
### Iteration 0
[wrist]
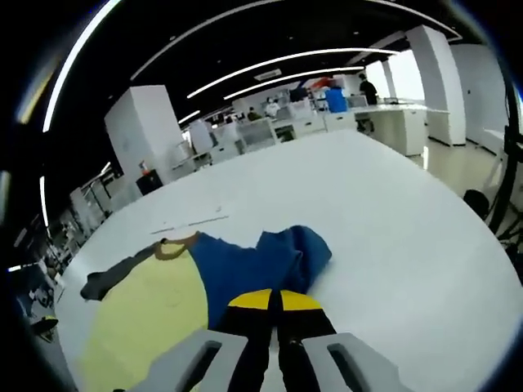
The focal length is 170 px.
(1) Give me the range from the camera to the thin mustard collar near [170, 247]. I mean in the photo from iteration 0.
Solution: About 319 millimetres

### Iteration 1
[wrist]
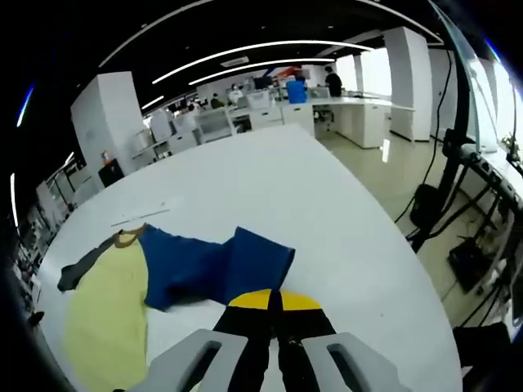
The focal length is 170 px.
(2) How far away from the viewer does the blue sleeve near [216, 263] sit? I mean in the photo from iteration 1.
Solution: About 233 millimetres

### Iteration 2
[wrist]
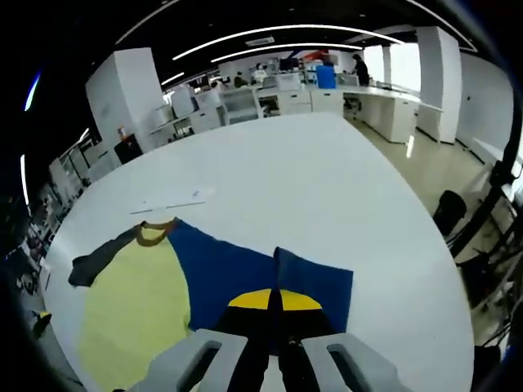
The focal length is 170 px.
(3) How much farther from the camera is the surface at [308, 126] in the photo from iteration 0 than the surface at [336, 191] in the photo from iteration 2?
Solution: 1562 millimetres
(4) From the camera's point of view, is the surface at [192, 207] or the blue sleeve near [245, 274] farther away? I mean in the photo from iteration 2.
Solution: The surface at [192, 207]
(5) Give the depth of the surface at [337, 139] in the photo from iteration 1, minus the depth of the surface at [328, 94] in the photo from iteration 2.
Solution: 1125 millimetres
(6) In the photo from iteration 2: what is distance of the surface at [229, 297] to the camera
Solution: About 203 millimetres
